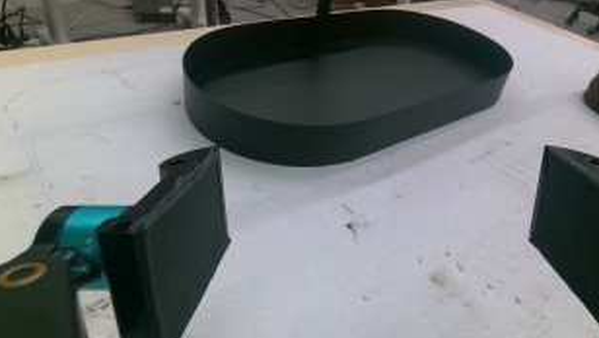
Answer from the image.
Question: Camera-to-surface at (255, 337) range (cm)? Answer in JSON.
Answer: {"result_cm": 16.6}

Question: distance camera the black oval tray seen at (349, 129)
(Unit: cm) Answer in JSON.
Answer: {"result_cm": 24.7}

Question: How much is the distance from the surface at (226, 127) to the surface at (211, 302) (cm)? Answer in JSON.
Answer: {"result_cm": 10.7}

